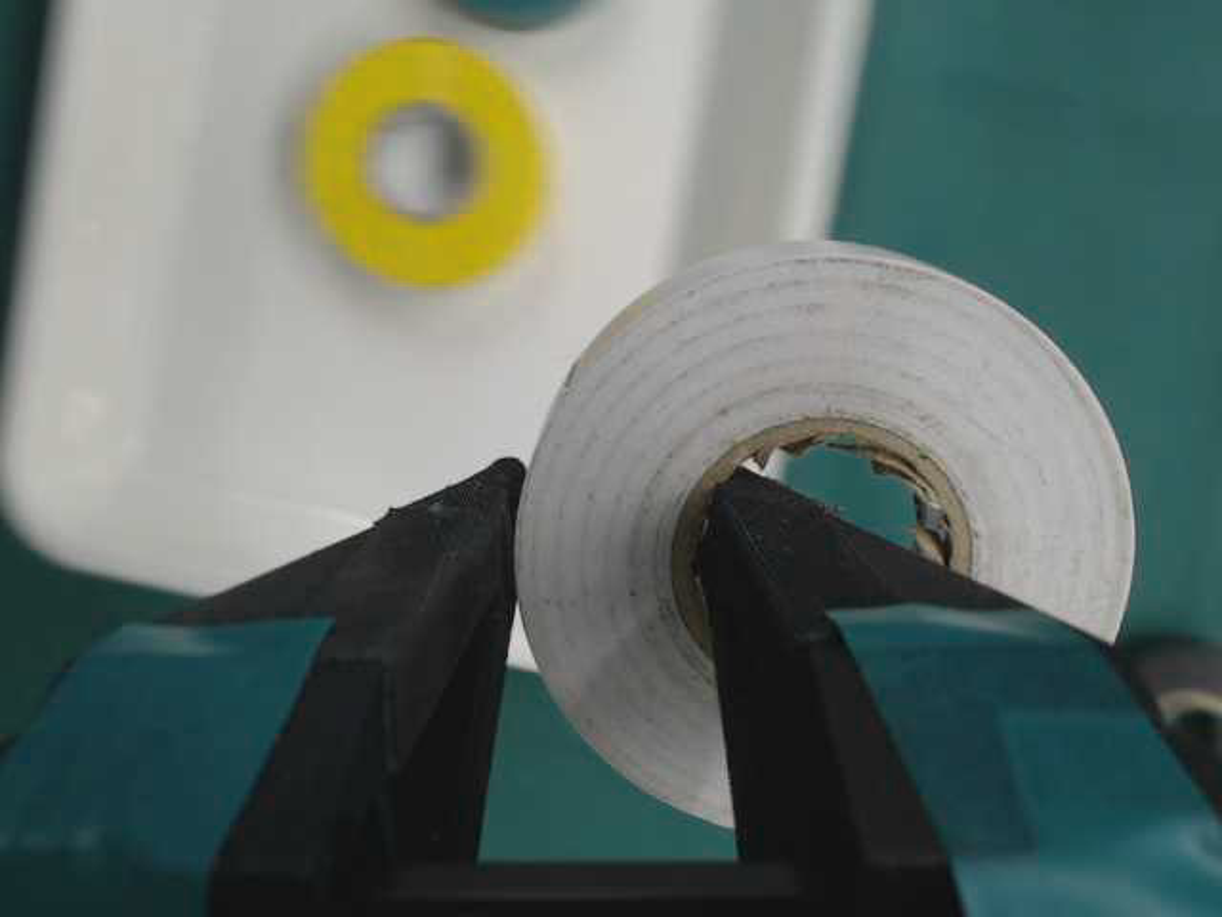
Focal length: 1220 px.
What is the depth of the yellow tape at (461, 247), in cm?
36.7
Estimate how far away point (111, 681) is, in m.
0.090
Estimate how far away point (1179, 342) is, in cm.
38.8
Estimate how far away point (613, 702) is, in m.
0.152
